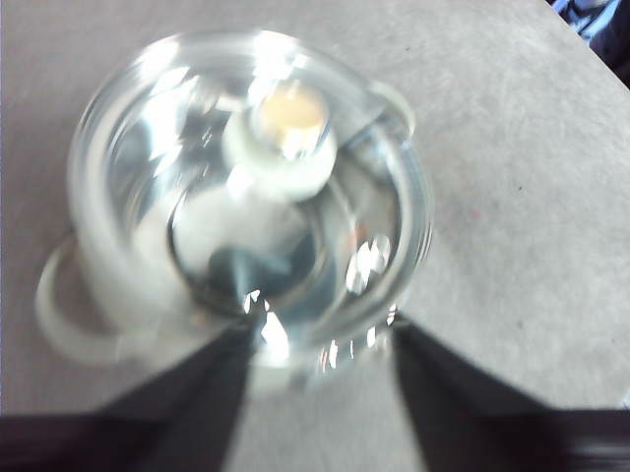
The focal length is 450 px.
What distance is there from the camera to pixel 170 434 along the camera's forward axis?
0.076 m

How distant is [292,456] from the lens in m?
0.359

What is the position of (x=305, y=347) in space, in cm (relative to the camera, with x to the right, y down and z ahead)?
(-1.0, 6.7, 26.8)

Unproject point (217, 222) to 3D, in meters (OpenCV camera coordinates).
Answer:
(-0.089, -0.012, 0.378)

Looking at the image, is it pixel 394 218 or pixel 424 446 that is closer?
pixel 424 446

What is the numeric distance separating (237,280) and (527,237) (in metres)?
0.359

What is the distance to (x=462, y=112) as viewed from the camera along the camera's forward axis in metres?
0.599

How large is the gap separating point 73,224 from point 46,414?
0.153 metres

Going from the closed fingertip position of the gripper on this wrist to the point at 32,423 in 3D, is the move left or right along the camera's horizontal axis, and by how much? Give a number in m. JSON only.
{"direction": "left", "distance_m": 0.039}

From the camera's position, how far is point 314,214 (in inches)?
16.25

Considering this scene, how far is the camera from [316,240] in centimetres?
40.3

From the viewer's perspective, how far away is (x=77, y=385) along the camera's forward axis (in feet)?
1.097

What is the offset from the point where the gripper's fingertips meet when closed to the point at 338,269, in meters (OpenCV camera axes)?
(0.012, -0.002, 0.240)

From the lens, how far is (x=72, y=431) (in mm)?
55

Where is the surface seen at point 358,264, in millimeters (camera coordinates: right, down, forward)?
(28, 21, 344)

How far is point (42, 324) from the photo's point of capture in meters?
0.345

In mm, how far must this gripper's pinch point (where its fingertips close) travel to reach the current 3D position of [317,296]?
232

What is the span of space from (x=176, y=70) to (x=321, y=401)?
0.938ft

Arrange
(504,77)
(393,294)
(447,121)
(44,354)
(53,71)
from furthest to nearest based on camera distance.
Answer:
(504,77)
(447,121)
(53,71)
(44,354)
(393,294)

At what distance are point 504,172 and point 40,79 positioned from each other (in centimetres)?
52.9

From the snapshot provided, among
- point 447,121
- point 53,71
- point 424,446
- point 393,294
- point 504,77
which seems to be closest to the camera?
point 424,446

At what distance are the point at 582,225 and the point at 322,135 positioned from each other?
0.458 meters

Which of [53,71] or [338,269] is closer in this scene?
[338,269]

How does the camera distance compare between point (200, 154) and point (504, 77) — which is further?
point (504, 77)

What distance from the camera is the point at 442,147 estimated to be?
559mm

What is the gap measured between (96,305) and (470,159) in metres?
0.447

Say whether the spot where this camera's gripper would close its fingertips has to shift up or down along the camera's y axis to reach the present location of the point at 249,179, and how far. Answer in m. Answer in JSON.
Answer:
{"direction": "up", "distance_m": 0.064}
